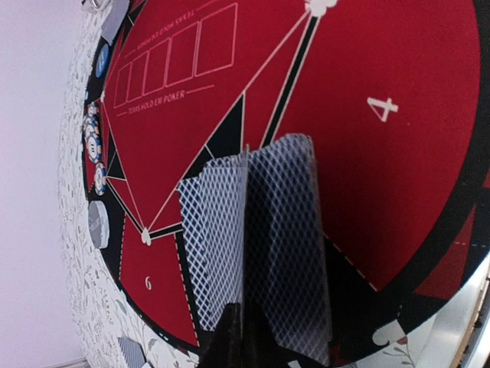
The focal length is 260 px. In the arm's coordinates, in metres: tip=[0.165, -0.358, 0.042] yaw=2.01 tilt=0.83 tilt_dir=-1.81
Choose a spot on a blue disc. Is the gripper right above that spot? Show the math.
Blue disc: pixel (102, 60)
Going straight down, the gripper lands at: (263, 302)
Gap right in the image ≈ -0.269 m
Gap up in the image ≈ 0.224 m
Image right, in the arm's axes = (cos(yaw), sin(yaw)) = (cos(2.01), sin(2.01)) = (-0.425, 0.905)
Image up, in the arm's axes = (-sin(yaw), cos(yaw)) = (-0.905, -0.425)
Move = gap right × image right + gap up × image up = -0.269 × (-0.425, 0.905) + 0.224 × (-0.905, -0.425) = (-0.088, -0.339) m
New position = tip + move = (0.165, -0.358) + (-0.088, -0.339) = (0.077, -0.697) m
Distance to move = √((-0.088)² + (-0.339)²) = 0.350 m
Lined up (within 0.02 m)? 0.350 ≥ 0.02, so no
